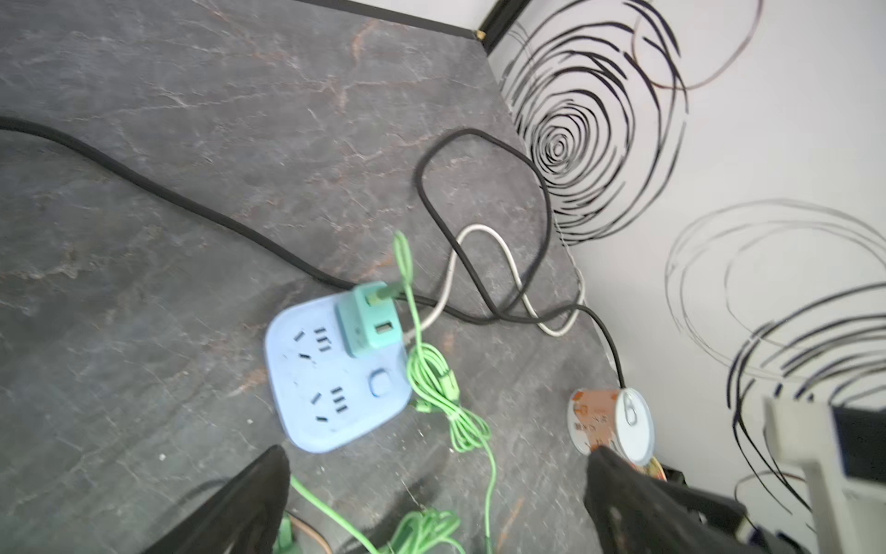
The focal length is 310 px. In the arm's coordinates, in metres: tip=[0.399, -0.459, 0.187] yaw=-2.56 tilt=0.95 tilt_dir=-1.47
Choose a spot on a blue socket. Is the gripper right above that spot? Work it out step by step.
Blue socket: pixel (325, 402)
Where the gripper would land: (322, 422)
Gap right in the picture ≈ 0.000 m
Gap up in the picture ≈ 0.012 m
Picture right, in the arm's axes = (cos(yaw), sin(yaw)) = (cos(-2.56), sin(-2.56)) = (-0.836, -0.549)
Picture up, in the arm's axes = (-sin(yaw), cos(yaw)) = (0.549, -0.836)
Move = gap right · picture right + gap up · picture up = 0.000 · (-0.836, -0.549) + 0.012 · (0.549, -0.836) = (0.007, -0.010) m
Goal = tip + move = (0.399, -0.459) + (0.007, -0.010) = (0.406, -0.469) m
Length of the move = √(0.007² + (-0.010)²) = 0.012 m
Lined up (within 0.02 m)? 0.012 < 0.02, so yes
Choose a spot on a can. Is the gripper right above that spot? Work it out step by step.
Can: pixel (609, 427)
Where the gripper would land: (322, 422)
Gap right in the picture ≈ 0.298 m
Gap up in the picture ≈ -0.015 m
Picture right, in the arm's axes = (cos(yaw), sin(yaw)) = (cos(-2.56), sin(-2.56)) = (-0.836, -0.549)
Picture up, in the arm's axes = (-sin(yaw), cos(yaw)) = (0.549, -0.836)
Move = gap right · picture right + gap up · picture up = 0.298 · (-0.836, -0.549) + (-0.015) · (0.549, -0.836) = (-0.257, -0.151) m
Goal = tip + move = (0.399, -0.459) + (-0.257, -0.151) = (0.142, -0.610) m
Length of the move = √((-0.257)² + (-0.151)²) = 0.298 m
Lined up (within 0.02 m)? 0.298 ≥ 0.02, so no
